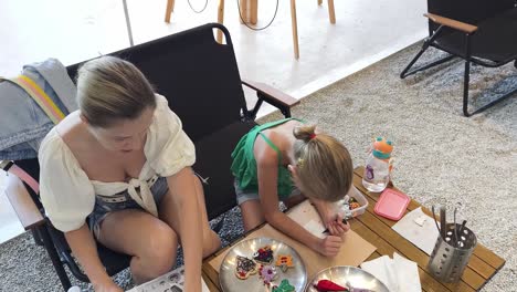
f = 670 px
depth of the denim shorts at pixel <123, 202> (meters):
1.96
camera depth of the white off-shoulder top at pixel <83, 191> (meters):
1.80
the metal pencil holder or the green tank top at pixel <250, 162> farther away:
green tank top
